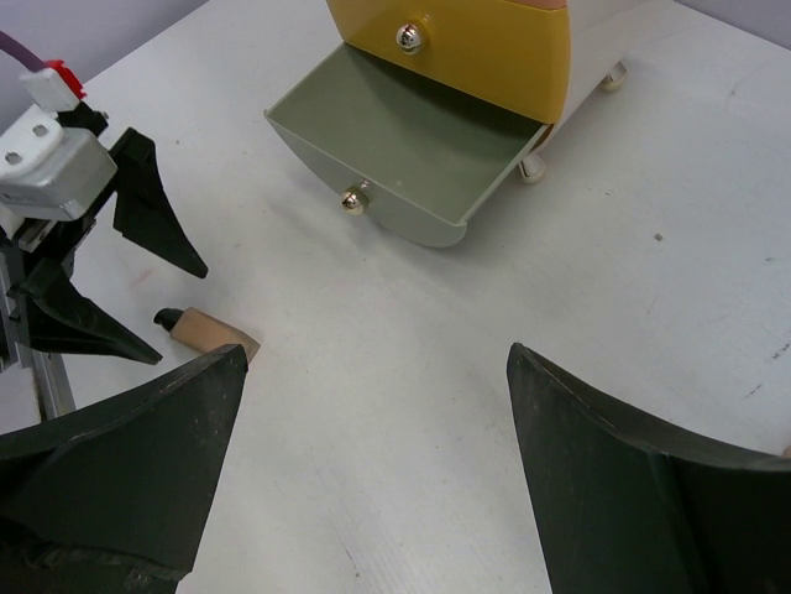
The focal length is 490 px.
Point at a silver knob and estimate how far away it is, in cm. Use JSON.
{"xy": [408, 37], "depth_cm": 33.5}
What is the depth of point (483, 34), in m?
0.301
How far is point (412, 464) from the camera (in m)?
0.343
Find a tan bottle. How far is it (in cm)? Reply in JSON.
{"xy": [190, 327], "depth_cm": 40.8}
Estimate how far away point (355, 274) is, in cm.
42.9
